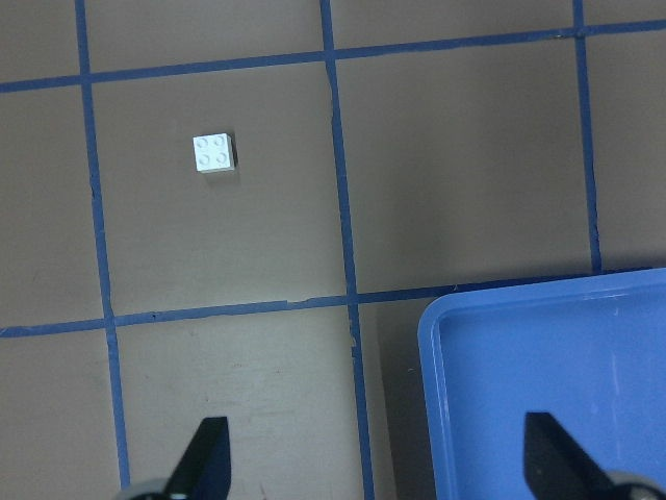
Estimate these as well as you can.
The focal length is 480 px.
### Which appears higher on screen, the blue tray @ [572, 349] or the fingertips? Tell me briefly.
In the shot, the blue tray @ [572, 349] appears higher than the fingertips.

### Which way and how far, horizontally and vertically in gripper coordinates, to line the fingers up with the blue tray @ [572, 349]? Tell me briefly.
Move 21.7 centimeters right and 7.3 centimeters down.

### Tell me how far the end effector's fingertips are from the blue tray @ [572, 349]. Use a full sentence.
Measured at the fingertips, my distance to the blue tray @ [572, 349] is 38.2 centimeters.

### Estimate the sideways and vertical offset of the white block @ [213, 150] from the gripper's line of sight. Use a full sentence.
In the wrist camera view, aligning the jaws with the white block @ [213, 150] takes a move of 12.9 centimeters left and 11.9 centimeters up.

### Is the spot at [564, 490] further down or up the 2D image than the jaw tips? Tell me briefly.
The spot at [564, 490] is further down in the 2D image.

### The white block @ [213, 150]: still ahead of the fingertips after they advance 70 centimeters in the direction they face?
no

